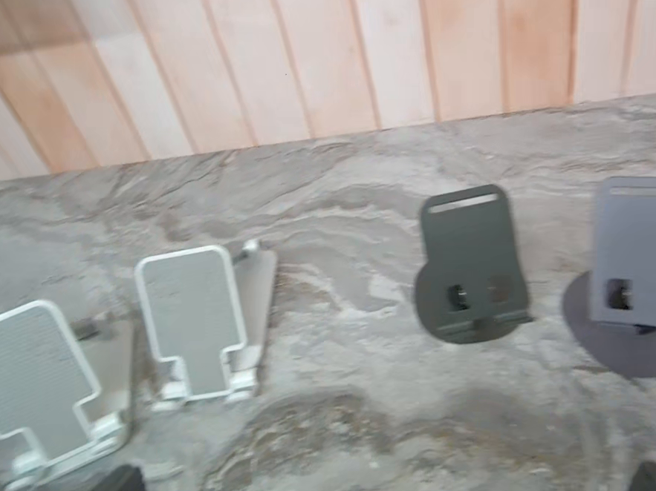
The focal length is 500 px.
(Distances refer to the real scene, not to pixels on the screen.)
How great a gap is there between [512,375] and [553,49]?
310 millimetres

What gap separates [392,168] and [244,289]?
18.1 centimetres

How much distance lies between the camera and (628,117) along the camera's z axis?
0.441 meters

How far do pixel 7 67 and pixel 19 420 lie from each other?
41.4 cm

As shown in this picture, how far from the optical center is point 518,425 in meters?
0.287

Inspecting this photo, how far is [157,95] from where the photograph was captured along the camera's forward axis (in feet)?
1.879

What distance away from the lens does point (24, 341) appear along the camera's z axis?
0.327 metres

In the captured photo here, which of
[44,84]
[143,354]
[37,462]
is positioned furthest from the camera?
[44,84]

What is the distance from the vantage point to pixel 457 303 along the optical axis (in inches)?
12.49

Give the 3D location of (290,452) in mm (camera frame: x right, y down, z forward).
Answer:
(-21, 117, 320)

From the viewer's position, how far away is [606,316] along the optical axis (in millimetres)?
266

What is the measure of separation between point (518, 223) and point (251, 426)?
24.4 centimetres

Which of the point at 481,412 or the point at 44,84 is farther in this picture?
the point at 44,84

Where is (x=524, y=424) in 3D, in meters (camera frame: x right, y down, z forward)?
(0.115, 0.097, 0.286)

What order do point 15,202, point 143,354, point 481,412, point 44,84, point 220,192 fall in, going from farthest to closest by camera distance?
point 15,202 → point 44,84 → point 220,192 → point 143,354 → point 481,412

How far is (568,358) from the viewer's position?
30.4 centimetres

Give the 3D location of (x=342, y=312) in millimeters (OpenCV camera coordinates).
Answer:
(13, 46, 382)

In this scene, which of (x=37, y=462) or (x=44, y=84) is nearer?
(x=37, y=462)

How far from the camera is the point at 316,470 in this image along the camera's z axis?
30.7cm

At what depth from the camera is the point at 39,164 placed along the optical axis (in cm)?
67.3

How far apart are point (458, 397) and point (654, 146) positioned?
284mm

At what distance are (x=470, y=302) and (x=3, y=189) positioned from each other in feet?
2.054

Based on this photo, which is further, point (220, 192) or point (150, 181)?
point (150, 181)
